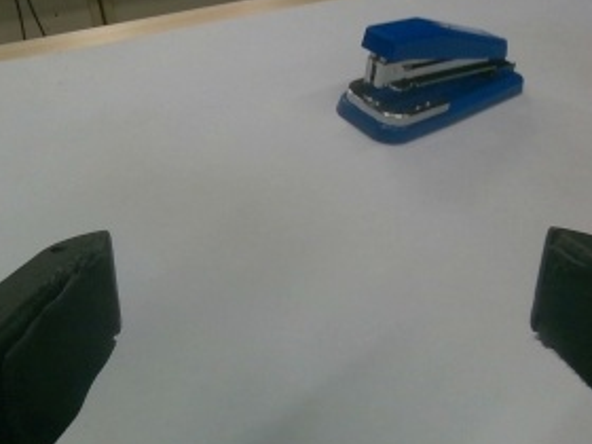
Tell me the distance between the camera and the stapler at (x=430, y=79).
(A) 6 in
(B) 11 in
(B) 11 in
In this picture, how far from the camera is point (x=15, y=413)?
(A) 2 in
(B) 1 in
(A) 2 in
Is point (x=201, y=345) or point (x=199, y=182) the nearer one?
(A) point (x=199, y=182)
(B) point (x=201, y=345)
(B) point (x=201, y=345)
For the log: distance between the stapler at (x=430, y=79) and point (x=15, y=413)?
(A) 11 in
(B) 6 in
(A) 11 in
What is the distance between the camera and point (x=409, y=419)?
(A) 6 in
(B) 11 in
(A) 6 in
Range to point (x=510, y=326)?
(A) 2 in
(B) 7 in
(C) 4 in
(B) 7 in
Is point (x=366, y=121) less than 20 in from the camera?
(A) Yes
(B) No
(A) Yes
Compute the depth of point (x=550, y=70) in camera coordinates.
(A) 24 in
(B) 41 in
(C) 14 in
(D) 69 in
(C) 14 in
